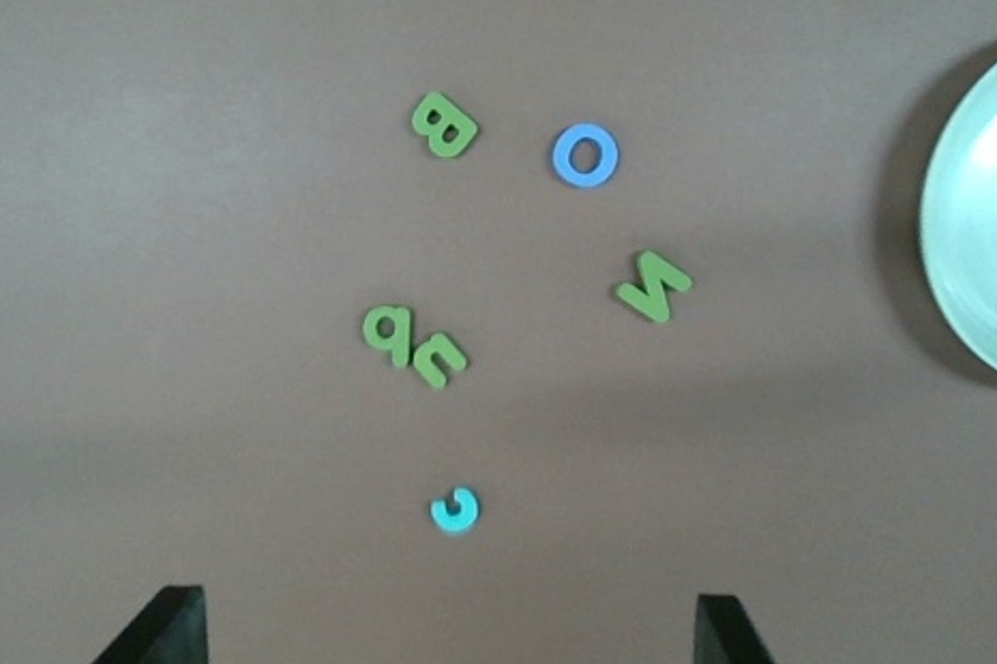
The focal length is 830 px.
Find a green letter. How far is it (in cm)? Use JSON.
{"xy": [438, 118], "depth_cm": 43.7}
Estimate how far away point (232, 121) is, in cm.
43.1
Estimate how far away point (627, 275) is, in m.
0.455
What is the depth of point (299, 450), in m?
0.460
